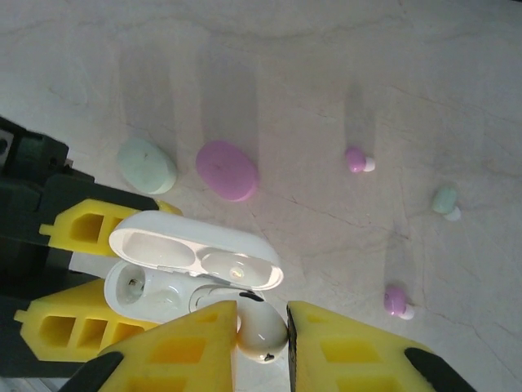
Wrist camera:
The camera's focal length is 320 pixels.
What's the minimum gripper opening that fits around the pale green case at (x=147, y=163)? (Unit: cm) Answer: Something like 6.1 centimeters.
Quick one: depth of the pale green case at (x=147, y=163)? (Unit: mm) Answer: The depth is 293 millimeters.
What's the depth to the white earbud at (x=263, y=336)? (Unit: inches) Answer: The camera is 3.5 inches from the white earbud at (x=263, y=336).
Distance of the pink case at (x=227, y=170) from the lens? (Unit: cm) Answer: Its depth is about 27.4 centimeters.
